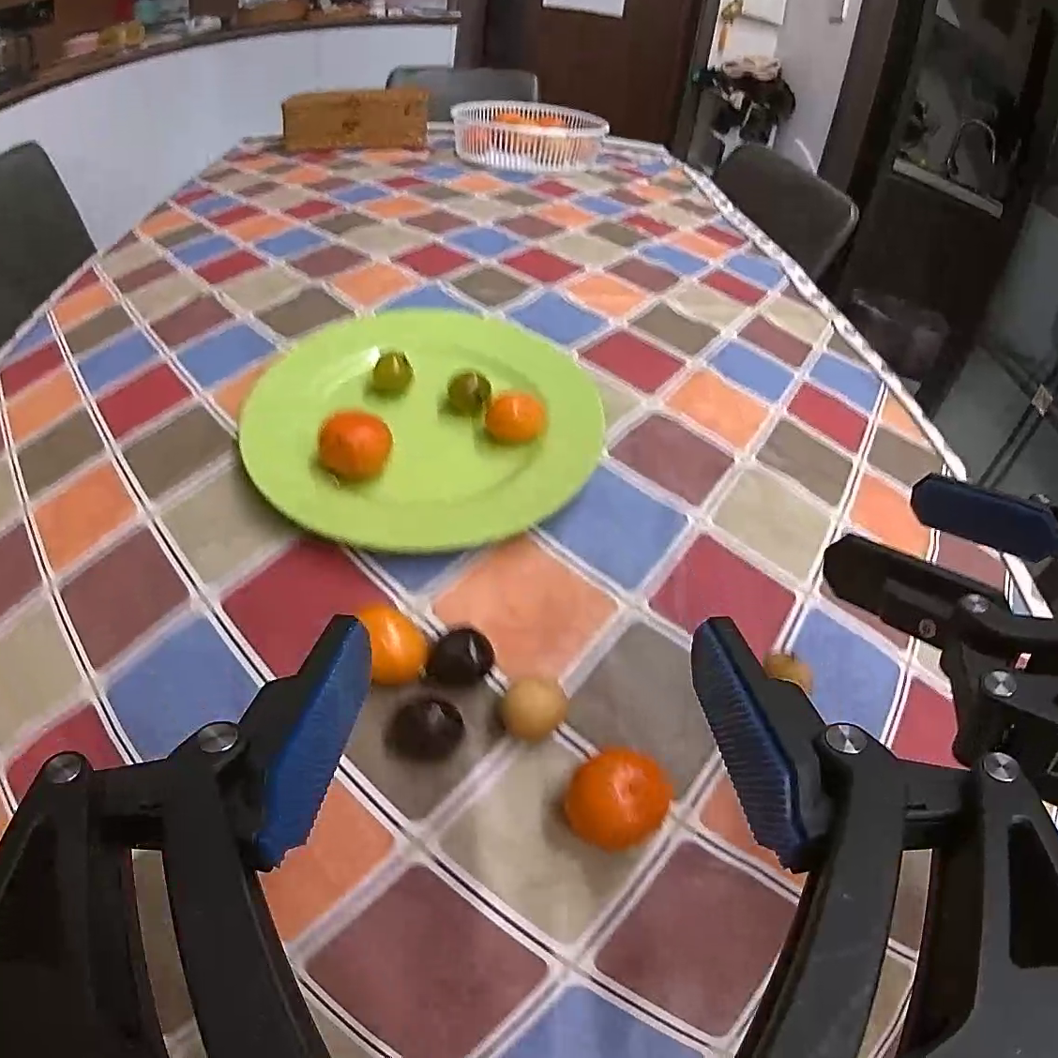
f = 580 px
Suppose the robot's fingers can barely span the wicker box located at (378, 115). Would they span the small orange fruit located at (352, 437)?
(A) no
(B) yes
B
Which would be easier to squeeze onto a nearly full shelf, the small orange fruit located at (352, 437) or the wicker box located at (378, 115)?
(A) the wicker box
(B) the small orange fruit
B
